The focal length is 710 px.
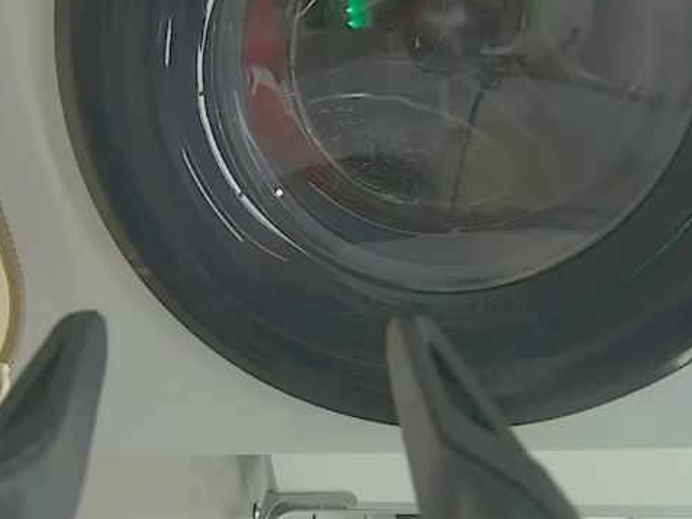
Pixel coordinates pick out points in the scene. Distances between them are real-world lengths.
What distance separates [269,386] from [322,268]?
0.295 ft

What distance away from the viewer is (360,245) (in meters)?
0.497

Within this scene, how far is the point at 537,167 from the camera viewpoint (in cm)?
46.2

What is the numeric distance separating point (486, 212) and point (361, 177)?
0.277 feet

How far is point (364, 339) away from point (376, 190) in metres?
0.101

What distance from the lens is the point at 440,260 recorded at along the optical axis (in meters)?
0.489

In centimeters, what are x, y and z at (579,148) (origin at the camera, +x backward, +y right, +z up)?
(-45.0, 14.2, 6.8)

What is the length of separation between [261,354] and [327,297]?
0.059 metres

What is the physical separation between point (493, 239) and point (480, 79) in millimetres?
104

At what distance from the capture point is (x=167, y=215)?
446 mm

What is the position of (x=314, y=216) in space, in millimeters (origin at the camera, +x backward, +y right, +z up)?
(-494, -21, 30)

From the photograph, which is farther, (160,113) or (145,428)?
(145,428)

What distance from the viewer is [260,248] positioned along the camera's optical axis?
47.1cm

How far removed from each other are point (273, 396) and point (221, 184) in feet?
0.573

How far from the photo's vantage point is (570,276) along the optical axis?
45.9 centimetres

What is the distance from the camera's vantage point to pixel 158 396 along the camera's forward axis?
1.818 ft

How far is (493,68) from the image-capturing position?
452 mm

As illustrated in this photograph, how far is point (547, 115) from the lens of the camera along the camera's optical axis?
17.81 inches

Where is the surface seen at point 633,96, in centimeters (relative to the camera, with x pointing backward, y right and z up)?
(-43.3, 16.7, 9.5)
